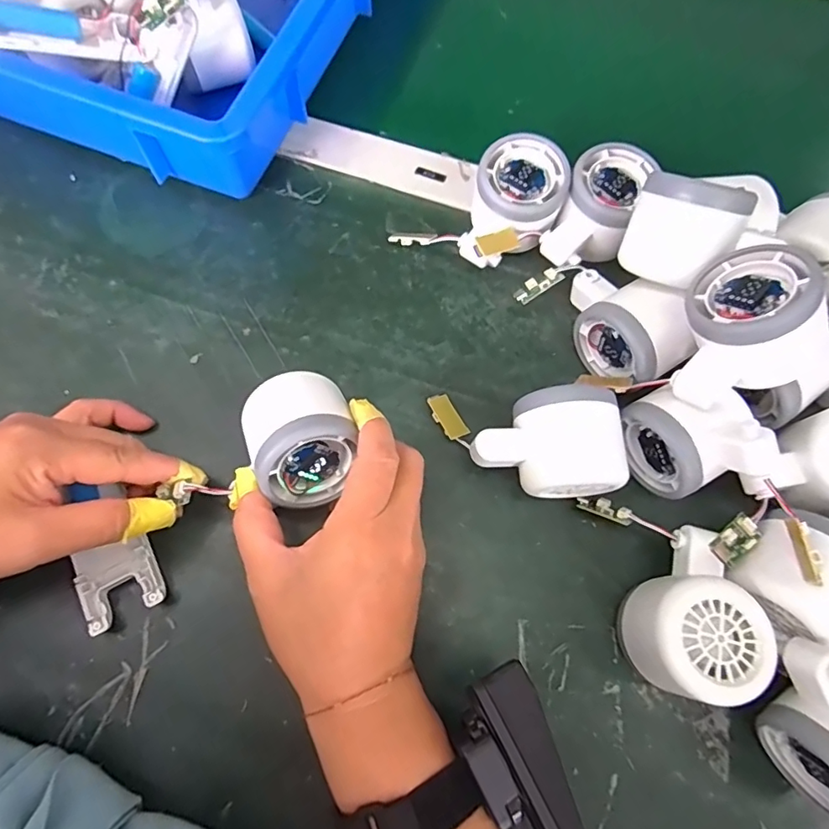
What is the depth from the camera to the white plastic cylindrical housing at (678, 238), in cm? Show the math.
Opposite edges: (705, 180), (665, 286)
True size parallel to the image plane ≈ 6.4 cm
Size in the image = √((705 - 665)² + (286 - 180)²) = 113 px
Focal length ≈ 520 px
Depth = focal length · true size / size in the image = 520 · 6.4 / 113 = 29.5 cm
